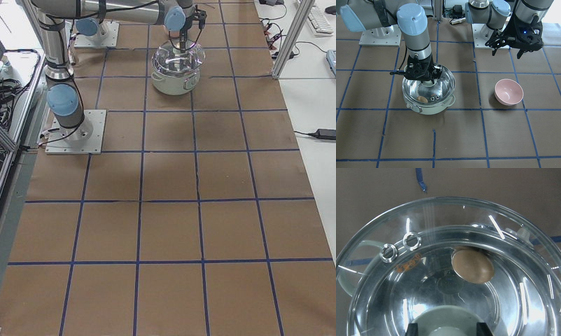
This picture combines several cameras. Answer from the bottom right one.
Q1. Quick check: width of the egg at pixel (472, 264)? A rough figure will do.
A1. 4 centimeters

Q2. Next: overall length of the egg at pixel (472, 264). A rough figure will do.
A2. 6 centimeters

